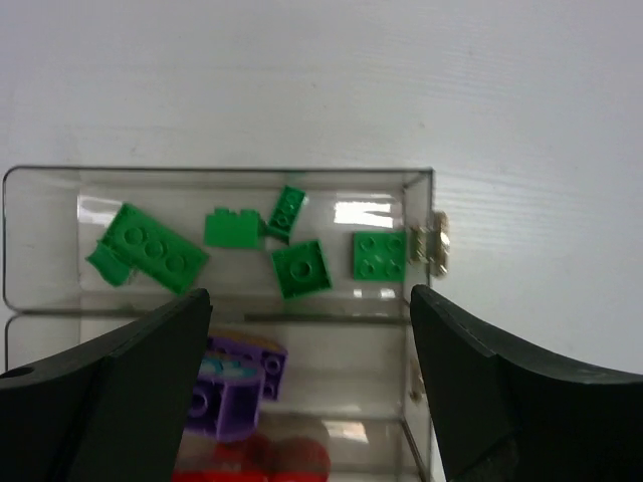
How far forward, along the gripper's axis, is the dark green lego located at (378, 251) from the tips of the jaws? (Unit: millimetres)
around 75 mm
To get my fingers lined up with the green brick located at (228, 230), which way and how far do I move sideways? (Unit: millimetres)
51 mm left
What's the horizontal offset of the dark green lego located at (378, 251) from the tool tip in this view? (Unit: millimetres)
40 mm right
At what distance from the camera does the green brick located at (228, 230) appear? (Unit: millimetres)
around 236 mm
